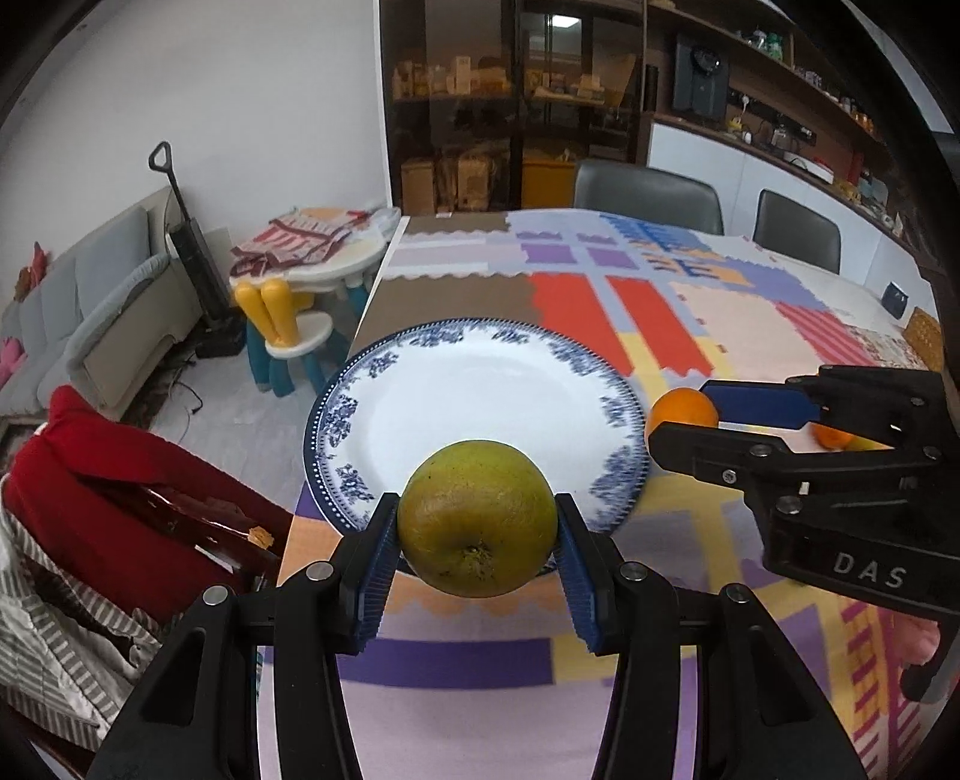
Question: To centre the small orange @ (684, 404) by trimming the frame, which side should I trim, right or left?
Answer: left

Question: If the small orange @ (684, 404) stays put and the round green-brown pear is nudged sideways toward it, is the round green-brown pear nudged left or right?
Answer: right

